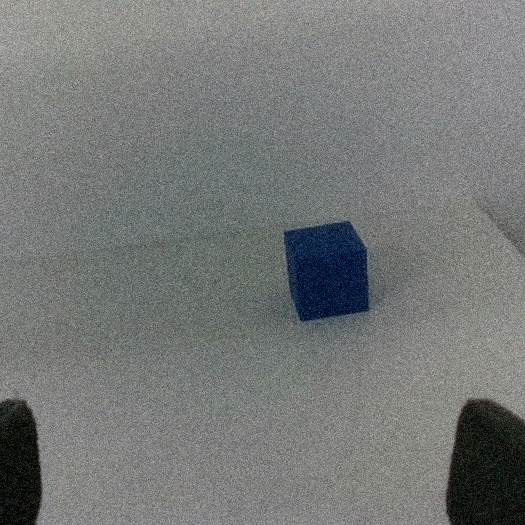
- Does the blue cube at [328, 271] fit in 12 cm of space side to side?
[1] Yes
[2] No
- 1
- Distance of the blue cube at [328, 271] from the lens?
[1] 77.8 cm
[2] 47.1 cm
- 2
